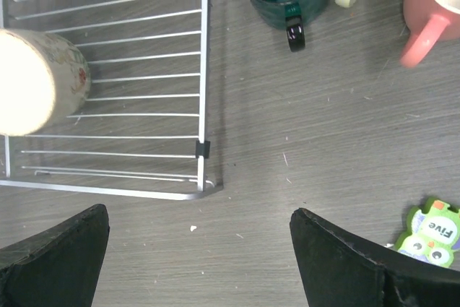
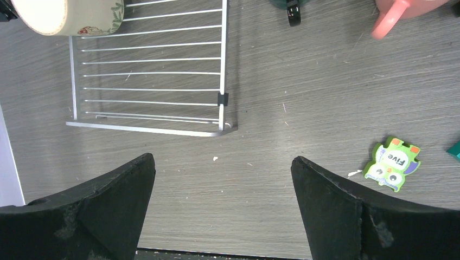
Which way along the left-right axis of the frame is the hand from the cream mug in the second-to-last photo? right
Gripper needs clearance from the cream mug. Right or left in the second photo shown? right
